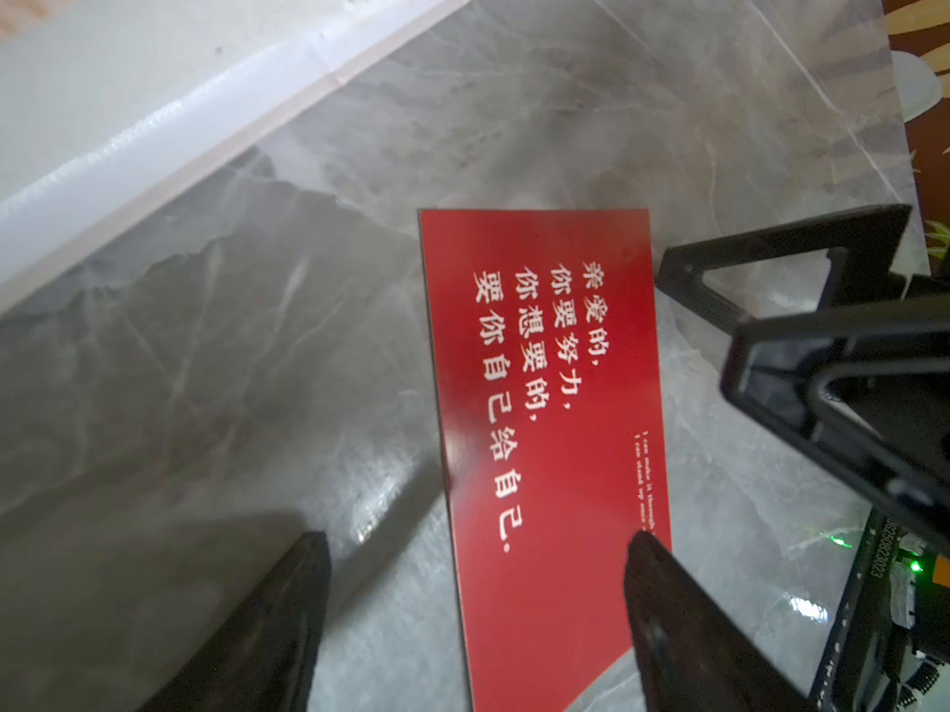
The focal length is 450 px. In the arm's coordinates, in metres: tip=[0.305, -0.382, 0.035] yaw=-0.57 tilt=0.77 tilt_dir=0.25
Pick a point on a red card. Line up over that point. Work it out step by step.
Red card: pixel (541, 283)
Spot straight below the gripper: (426, 526)
Error right in the picture ~ 0.039 m
Error up in the picture ~ 0.060 m
Picture right, in the arm's axes = (cos(yaw), sin(yaw)) = (cos(-0.57), sin(-0.57)) = (0.842, -0.540)
Picture up, in the arm's axes = (-sin(yaw), cos(yaw)) = (0.540, 0.842)
Move = error right * picture right + error up * picture up = 0.039 * (0.842, -0.540) + 0.060 * (0.540, 0.842) = (0.065, 0.029) m
New position = tip + move = (0.305, -0.382) + (0.065, 0.029) = (0.370, -0.353) m
Distance to move = sqrt(0.065**2 + 0.029**2) = 0.071 m
Lined up before the move (within 0.02 m)? 0.071 >= 0.02, so no
